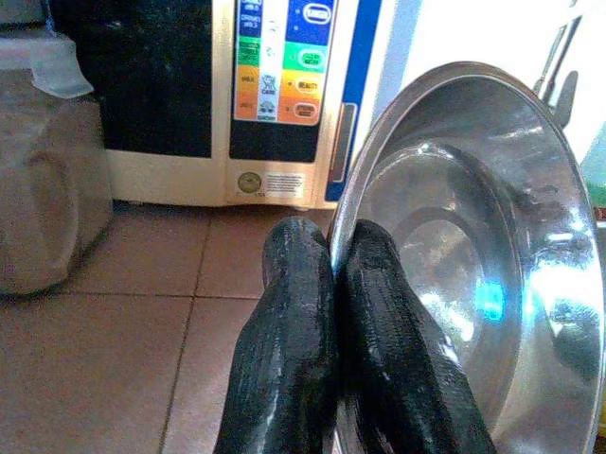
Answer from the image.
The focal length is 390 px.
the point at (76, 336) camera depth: 22 cm.
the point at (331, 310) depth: 7 cm.
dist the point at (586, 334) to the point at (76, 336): 26 cm.
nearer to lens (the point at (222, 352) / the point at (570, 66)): The point at (222, 352).
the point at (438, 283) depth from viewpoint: 17 cm.
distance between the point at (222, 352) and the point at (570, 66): 54 cm.
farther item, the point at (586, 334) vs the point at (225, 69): The point at (225, 69).
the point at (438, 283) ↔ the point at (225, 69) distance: 21 cm.
